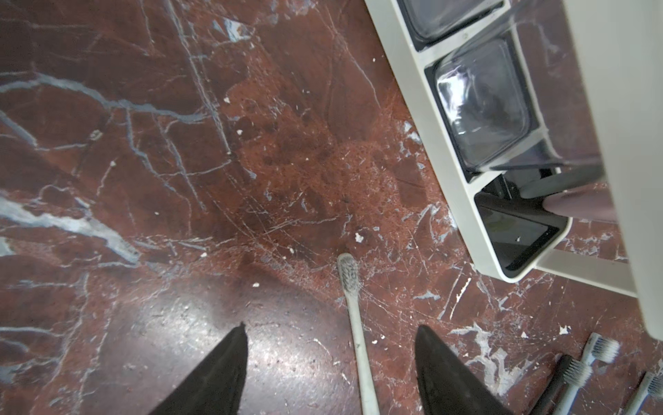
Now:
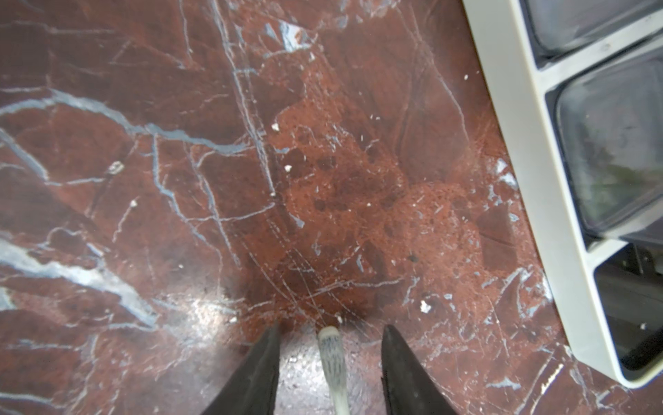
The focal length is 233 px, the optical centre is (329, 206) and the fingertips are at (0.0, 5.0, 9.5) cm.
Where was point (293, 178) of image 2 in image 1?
[244, 140]
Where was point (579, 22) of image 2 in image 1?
[442, 17]
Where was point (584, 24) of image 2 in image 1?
[445, 18]
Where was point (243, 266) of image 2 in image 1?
[209, 211]
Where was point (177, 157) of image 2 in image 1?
[147, 125]
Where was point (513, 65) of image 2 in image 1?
[401, 49]
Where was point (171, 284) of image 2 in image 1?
[149, 228]
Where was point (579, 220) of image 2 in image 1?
[459, 160]
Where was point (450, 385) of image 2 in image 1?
[384, 299]
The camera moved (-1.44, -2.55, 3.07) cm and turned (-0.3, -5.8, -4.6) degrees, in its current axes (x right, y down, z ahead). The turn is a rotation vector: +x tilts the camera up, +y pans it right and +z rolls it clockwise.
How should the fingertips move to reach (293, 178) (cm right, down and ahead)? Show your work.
Same point in image 1: (244, 140)
Lens distortion: small
Corrected for the turn = (244, 140) rotated by (0.3, 5.8, 4.6) degrees = (275, 135)
Disparity in y = 135 − 178 = -43 px
Pixels from centre = 135 − 206 = -71 px
Depth = (focal length × move down − pixels from centre × move ahead) / disparity = (233 × (-2.55) − (-71) × 3.07) / (-43) = (-594.15 − (-217.97)) / (-43) = -376.18 / (-43) = 8.7 cm
Right of the camera = (x − centre x) × depth / focal length = (293 − 329) × 8.7 / 233 = -1.3 cm
Down from the camera = (y − centre y) × depth / focal length = (178 − 206) × 8.7 / 233 = -1.0 cm
From the fingertips = (right, down, depth) − fingertips = (-1.3, -1.0, 8.7) − (0.0, 5.0, 9.5) = (-1.3, -6.0, -0.8) cm
Is that point where the fingertips would close? no
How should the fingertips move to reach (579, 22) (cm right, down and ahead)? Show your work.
Same point in image 1: (442, 17)
Lens distortion: small
Corrected for the turn = (442, 17) rotated by (0.3, 5.8, 4.6) degrees = (490, 15)
Disparity in x = 490 − 579 = -89 px
Pixels from centre = 490 − 329 = 161 px
Depth = (focal length × move right − pixels from centre × move ahead) / disparity = (233 × (-1.44) − 161 × 3.07) / (-89) = (-335.52 − 494.27) / (-89) = -829.79 / (-89) = 9.3 cm
Right of the camera ≈ 10.0 cm
Down from the camera ≈ -6.9 cm
From the fingertips = (right, down, depth) − fingertips = (10.0, -6.9, 9.3) − (0.0, 5.0, 9.5) = (10.0, -11.9, -0.2) cm
Is that point where the fingertips would close? no
